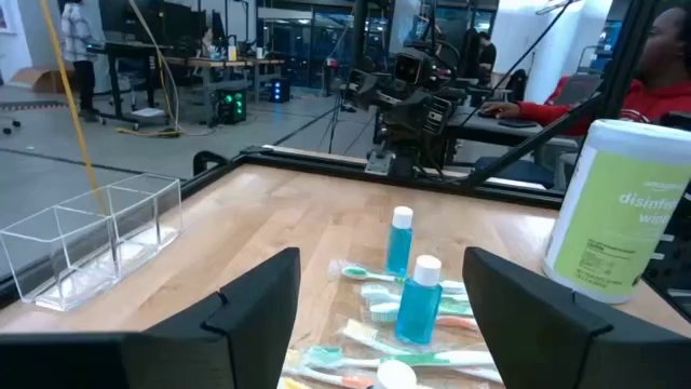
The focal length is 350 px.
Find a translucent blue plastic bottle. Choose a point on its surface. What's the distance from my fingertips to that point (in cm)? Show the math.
Where the fingertips would meet: at (380, 259), depth ≈ 11.0 cm
Translucent blue plastic bottle: at (421, 300), depth ≈ 31.8 cm
Forward = object depth − fingertip depth = 31.8 − 11.0 = 20.8 cm
Right of the fingertips ≈ 5.7 cm
Down from the fingertips ≈ 7.4 cm
Straight-line distance = √(forward² + right² + down²) = √(20.8² + 5.7² + 7.4²) = 22.8 cm
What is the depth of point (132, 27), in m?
3.852
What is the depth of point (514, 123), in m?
1.331
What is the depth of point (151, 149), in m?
3.404
